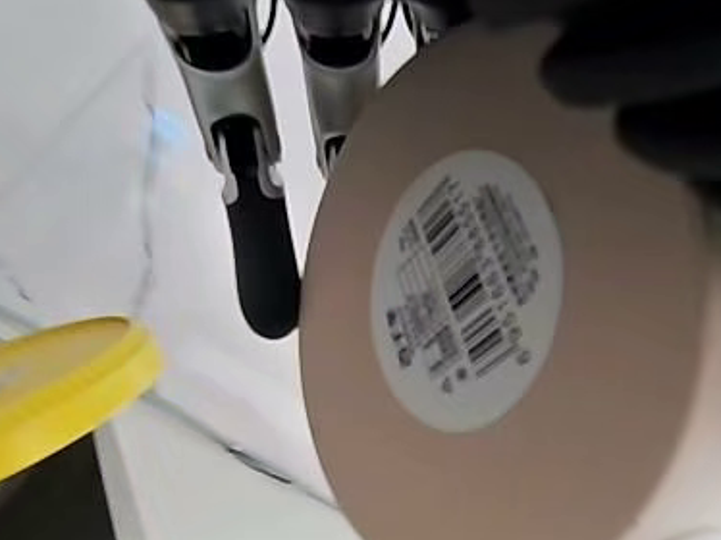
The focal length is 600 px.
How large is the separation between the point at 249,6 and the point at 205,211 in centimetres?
63.4

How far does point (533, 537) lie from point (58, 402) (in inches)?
11.63

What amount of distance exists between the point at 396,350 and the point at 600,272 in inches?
1.56

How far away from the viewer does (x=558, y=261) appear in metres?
0.073

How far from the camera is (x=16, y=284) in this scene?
66.6 cm

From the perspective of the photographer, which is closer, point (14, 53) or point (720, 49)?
point (720, 49)

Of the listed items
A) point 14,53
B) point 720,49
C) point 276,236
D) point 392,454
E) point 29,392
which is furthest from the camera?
point 14,53

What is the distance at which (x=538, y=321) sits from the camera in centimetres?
7.4

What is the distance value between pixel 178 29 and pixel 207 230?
0.635 metres

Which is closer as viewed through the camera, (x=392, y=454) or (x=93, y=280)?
(x=392, y=454)

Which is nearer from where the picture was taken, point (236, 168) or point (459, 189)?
point (459, 189)

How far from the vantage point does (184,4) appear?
0.111m

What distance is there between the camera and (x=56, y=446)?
12.23 inches

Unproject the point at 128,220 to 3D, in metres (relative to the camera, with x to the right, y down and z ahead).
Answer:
(-0.251, -0.051, 0.701)

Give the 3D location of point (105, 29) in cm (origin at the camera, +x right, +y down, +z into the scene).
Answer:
(-25.5, -24.1, 66.6)

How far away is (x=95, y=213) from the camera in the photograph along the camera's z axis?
2.255ft

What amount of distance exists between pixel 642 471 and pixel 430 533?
0.037 meters

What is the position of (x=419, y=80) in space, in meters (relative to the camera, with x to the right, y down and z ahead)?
(0.009, -0.030, 0.098)

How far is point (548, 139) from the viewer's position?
75 millimetres

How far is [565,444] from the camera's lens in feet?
0.228

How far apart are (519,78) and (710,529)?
2.51 inches

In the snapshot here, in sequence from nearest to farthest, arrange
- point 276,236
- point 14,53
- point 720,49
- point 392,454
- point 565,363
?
point 720,49 < point 565,363 < point 392,454 < point 276,236 < point 14,53

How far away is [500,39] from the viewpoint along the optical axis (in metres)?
0.084
